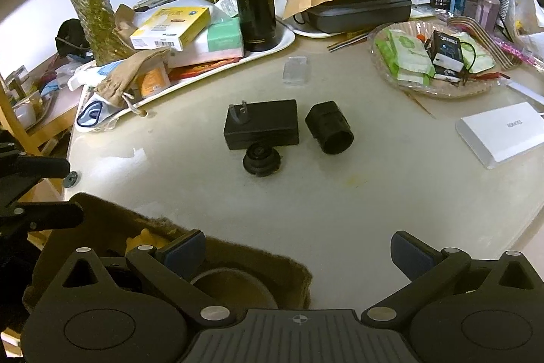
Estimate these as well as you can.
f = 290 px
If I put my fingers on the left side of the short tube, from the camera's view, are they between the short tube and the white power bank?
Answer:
no
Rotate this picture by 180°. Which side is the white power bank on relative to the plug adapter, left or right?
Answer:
left
